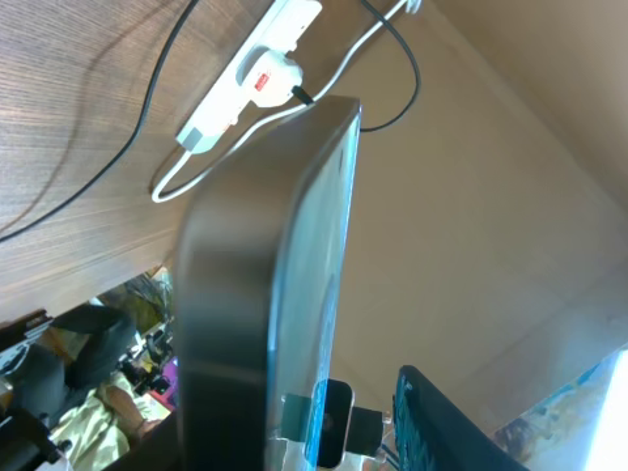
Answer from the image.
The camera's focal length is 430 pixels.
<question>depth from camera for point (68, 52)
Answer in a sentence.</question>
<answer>Point (68, 52) appears at a camera distance of 0.255 metres.</answer>
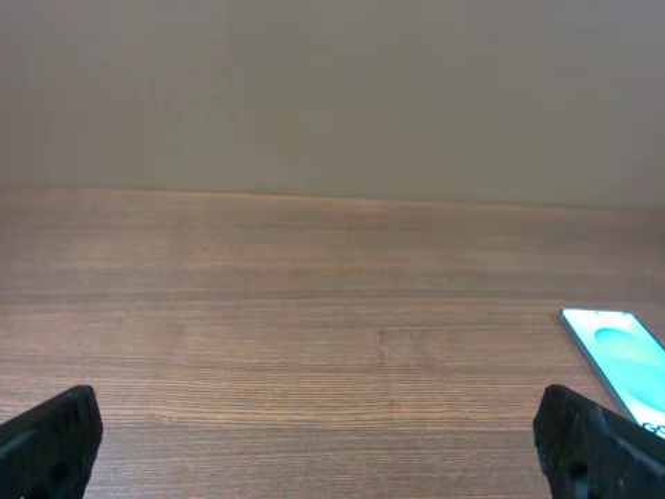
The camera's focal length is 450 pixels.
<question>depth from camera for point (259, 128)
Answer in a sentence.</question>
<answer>Point (259, 128) appears at a camera distance of 0.585 metres.</answer>
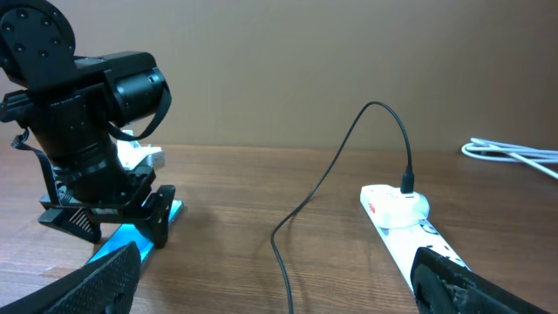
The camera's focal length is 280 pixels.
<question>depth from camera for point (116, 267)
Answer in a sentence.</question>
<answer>Point (116, 267) appears at a camera distance of 0.081 metres.</answer>
